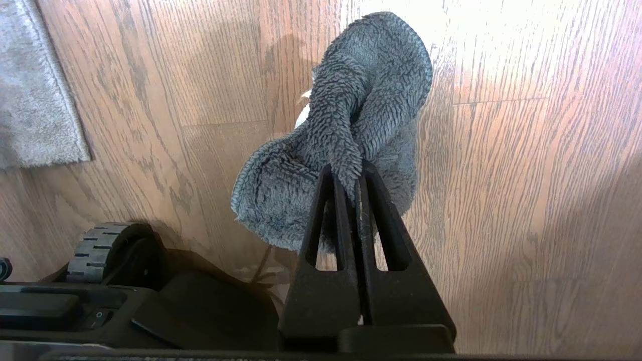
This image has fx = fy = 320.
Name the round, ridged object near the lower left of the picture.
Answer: A wheel
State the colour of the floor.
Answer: The floor is a light brown wood colour.
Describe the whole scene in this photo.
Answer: A black gripper reaches in from the bottom edge and its jaws are at a crumpled grey fluffy cloth lying on a wood-grain floor. Another piece of grey fabric lies flat at the upper left, and part of a black device with a ridged wheel shows at the lower left. Bright light reflects off the floor at the upper right.
Of point (591, 335) and the wheel at (95, 248), which is a longer way from the camera? Answer in JSON.
Answer: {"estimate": "point (591, 335)"}
How far is the floor at (527, 176) from me, looking through this camera? Give it in centimetres. Round it. Answer in JSON.
Answer: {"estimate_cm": 48}
